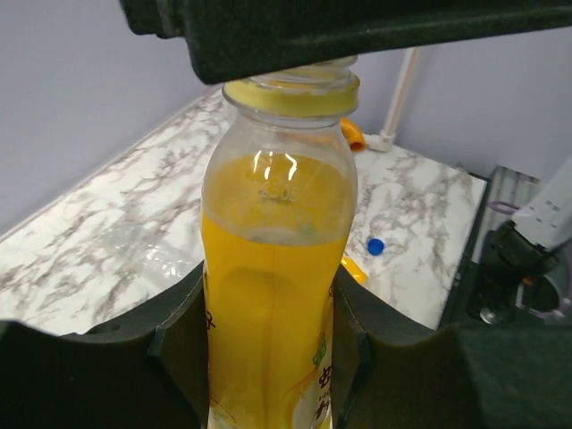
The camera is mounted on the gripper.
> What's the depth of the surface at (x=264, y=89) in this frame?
about 69 mm
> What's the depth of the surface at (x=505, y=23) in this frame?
about 65 mm
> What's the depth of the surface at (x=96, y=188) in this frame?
about 702 mm
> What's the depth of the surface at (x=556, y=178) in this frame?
about 424 mm
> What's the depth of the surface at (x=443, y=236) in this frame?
about 668 mm
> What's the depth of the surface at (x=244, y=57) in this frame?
about 51 mm
